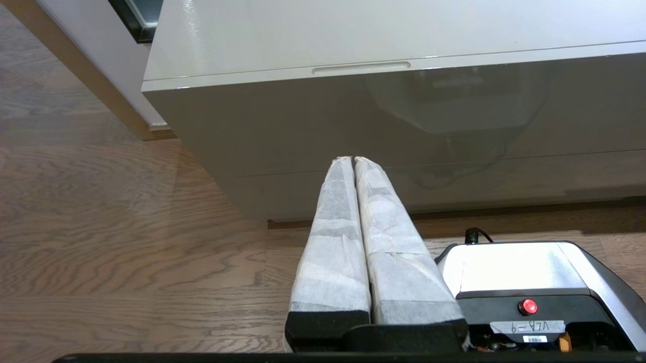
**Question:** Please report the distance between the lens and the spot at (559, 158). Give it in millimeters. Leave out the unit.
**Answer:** 631

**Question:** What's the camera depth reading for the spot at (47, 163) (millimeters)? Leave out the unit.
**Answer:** 1124

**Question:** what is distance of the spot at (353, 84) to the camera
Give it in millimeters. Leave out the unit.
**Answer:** 421

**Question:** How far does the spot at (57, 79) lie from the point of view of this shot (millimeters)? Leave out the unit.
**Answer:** 1294

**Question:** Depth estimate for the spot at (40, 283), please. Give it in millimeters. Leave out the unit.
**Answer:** 945

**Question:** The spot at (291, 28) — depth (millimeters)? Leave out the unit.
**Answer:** 445

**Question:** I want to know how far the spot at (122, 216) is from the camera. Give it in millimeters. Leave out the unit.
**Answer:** 1012

